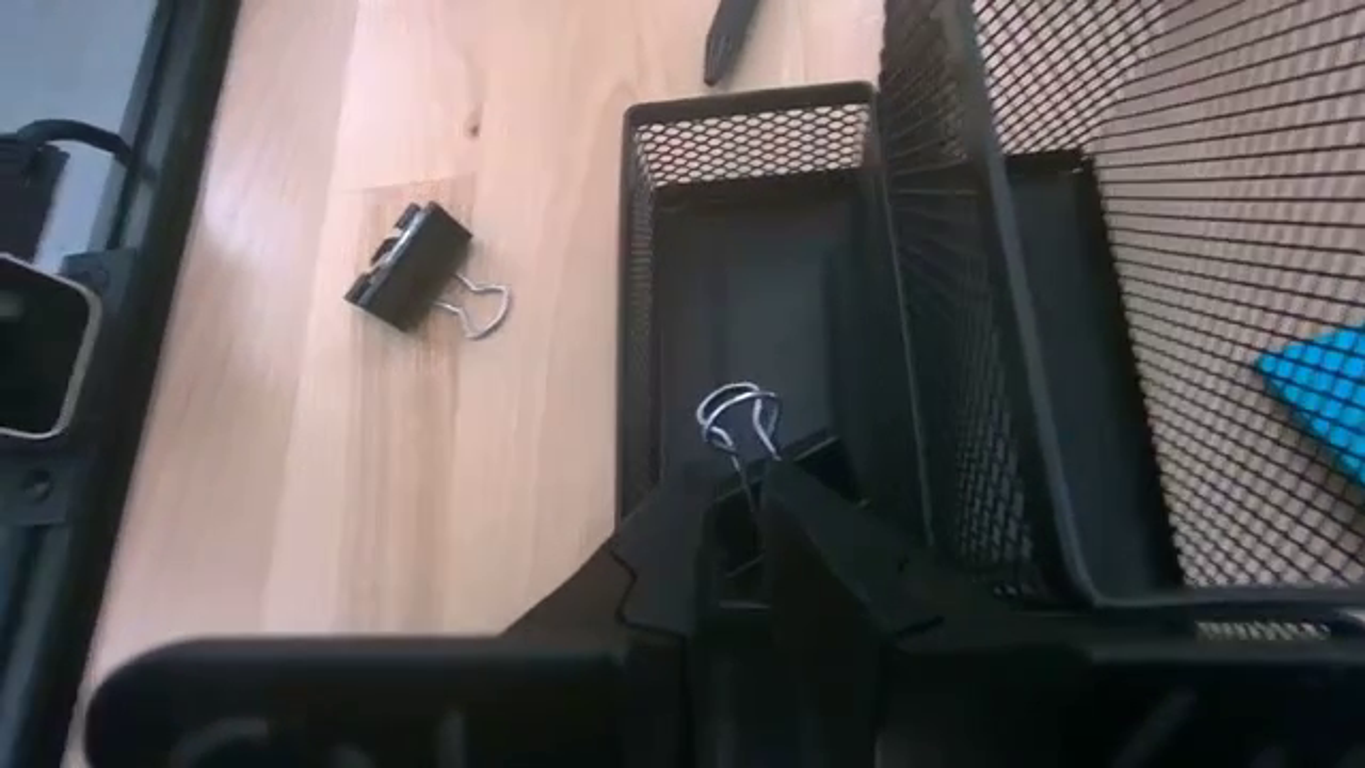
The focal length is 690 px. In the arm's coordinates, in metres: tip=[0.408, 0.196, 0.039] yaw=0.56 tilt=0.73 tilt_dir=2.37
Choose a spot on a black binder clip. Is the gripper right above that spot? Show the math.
Black binder clip: pixel (395, 291)
Spot straight below the gripper: (775, 541)
Gap right in the picture ~ -0.094 m
Gap up in the picture ~ 0.064 m
Picture right, in the arm's axes = (cos(yaw), sin(yaw)) = (cos(0.56), sin(0.56)) = (0.847, 0.531)
Picture up, in the arm's axes = (-sin(yaw), cos(yaw)) = (-0.531, 0.847)
Move = gap right * picture right + gap up * picture up = -0.094 * (0.847, 0.531) + 0.064 * (-0.531, 0.847) = (-0.114, 0.004) m
New position = tip + move = (0.408, 0.196) + (-0.114, 0.004) = (0.294, 0.200) m
Length of the move = sqrt((-0.114)**2 + 0.004**2) = 0.114 m
Lined up (within 0.02 m)? 0.114 >= 0.02, so no
